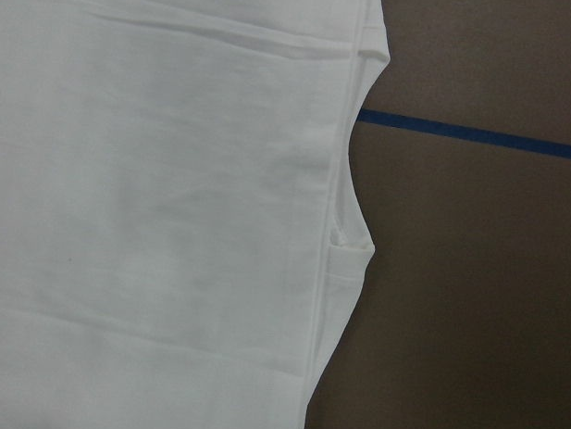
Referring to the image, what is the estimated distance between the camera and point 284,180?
312mm

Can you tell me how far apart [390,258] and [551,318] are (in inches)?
4.70

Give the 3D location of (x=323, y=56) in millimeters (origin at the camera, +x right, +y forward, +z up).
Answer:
(29, 325, 120)

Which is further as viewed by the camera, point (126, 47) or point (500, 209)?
point (126, 47)

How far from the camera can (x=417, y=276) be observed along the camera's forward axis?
1.001ft

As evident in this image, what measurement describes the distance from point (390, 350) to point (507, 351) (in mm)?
82

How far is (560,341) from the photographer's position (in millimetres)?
297

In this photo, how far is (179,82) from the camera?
0.325 m

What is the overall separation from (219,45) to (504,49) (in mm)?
218

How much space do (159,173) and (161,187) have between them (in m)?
0.010

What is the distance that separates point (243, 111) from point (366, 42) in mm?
109

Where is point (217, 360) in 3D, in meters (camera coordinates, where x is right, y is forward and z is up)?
(-0.047, 0.299, -0.102)

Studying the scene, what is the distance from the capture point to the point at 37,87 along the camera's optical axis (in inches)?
12.80

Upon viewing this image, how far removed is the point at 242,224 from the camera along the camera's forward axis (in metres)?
0.309

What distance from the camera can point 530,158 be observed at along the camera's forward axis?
313mm

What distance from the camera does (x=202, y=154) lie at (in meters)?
0.316

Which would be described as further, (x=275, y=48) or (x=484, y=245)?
(x=275, y=48)

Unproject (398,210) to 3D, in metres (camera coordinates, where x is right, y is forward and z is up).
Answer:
(0.082, 0.311, 0.003)

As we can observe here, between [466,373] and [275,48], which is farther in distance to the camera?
[275,48]

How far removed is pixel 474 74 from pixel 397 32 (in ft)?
0.218

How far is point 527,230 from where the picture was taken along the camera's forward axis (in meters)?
0.306
